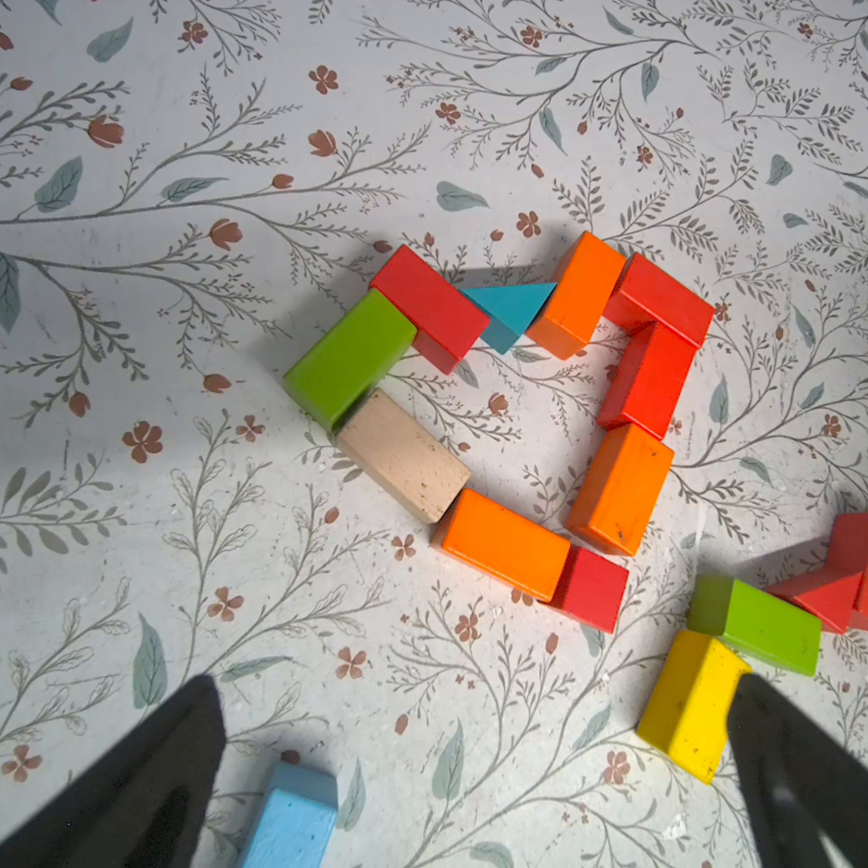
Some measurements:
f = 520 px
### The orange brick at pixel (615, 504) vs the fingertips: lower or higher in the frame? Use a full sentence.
In the frame, the orange brick at pixel (615, 504) appears higher than the fingertips.

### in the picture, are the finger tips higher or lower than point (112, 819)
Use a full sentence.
In the picture, the finger tips appear higher than point (112, 819).

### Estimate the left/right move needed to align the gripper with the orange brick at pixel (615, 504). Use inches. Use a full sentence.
The lateral move that lines the hand up with the orange brick at pixel (615, 504) is 2.9 inches right.

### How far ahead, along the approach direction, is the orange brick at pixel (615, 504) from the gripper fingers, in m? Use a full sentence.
Projected onto the approach axis, the distance from the fingertips to the orange brick at pixel (615, 504) comes to 0.153 meters.

